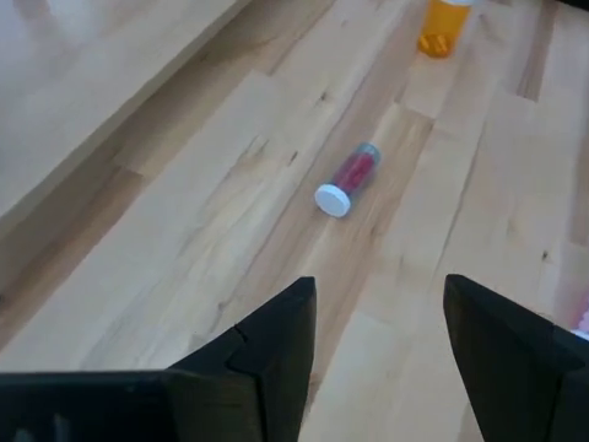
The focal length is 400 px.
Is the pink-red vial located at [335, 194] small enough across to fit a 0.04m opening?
Yes
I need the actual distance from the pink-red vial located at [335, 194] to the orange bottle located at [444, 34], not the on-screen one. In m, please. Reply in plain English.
Measured point to point, the pink-red vial located at [335, 194] and the orange bottle located at [444, 34] are 0.234m apart.
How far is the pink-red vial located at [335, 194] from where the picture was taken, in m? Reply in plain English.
From the lens, the pink-red vial located at [335, 194] is about 0.285m away.
